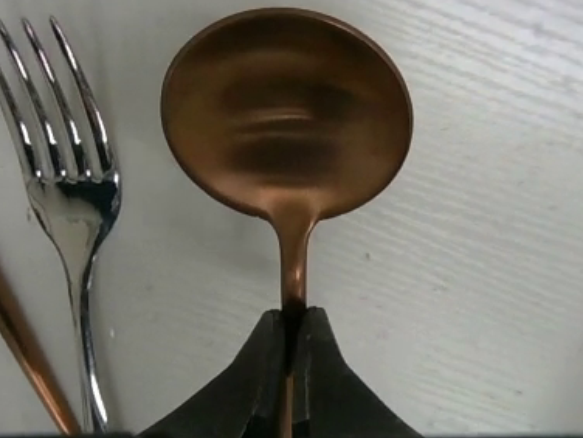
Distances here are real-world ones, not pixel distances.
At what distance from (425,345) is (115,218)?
9.8 centimetres

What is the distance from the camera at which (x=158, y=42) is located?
16.3 cm

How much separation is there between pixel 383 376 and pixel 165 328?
0.223 feet

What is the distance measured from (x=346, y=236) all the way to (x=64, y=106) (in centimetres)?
8.5

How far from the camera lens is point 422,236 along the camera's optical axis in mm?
173

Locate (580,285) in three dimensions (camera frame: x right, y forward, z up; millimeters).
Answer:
(85, 174, -19)

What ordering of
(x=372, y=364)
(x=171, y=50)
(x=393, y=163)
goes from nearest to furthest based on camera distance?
1. (x=393, y=163)
2. (x=171, y=50)
3. (x=372, y=364)

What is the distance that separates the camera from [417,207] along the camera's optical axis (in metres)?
0.171

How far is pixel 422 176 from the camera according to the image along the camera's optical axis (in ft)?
0.553

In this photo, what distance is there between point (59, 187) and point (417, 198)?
0.100 meters

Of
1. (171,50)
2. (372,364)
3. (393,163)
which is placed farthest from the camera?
(372,364)

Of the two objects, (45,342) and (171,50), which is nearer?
(171,50)

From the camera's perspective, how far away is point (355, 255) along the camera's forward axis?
176mm

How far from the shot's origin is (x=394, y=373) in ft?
0.607

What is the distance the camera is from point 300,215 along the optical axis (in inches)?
5.60

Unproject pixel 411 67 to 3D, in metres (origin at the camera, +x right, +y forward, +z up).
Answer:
(0.032, 0.161, 0.040)

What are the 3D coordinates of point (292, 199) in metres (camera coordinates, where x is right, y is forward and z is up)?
(0.000, 0.142, 0.004)

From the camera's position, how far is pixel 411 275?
0.578ft

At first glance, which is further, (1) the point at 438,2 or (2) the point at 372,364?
(2) the point at 372,364

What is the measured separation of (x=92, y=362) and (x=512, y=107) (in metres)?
0.143

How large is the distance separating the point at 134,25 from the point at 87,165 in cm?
4.0

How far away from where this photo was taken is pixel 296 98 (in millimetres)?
138
